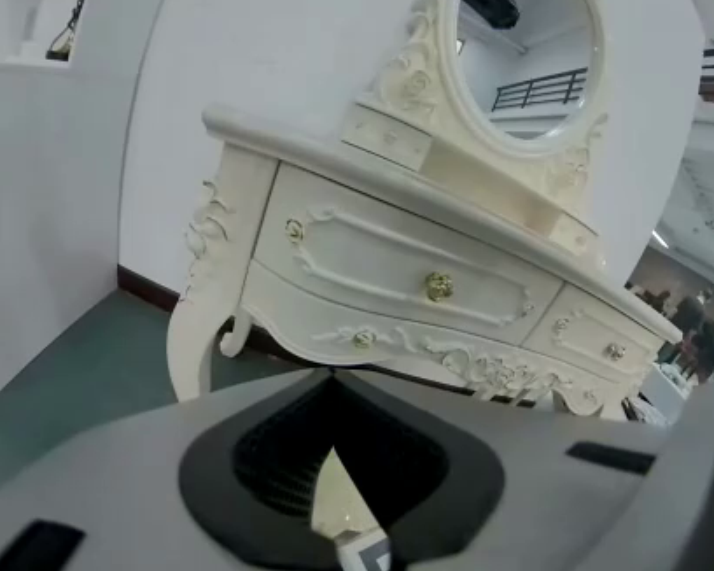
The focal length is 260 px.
Prompt: Range to pixel (139, 377), in centimetres? No need to be exact. Digits only.
Response: 63

Prompt: How much distance lies between the red-brown skirting at pixel (139, 289) and pixel (307, 111), point to point, in centimetres? No need to be exact. Digits only.
Response: 86

Prompt: From pixel (284, 221), how far is pixel (139, 56), in centimetres? No need to be exact. Digits only.
Response: 78

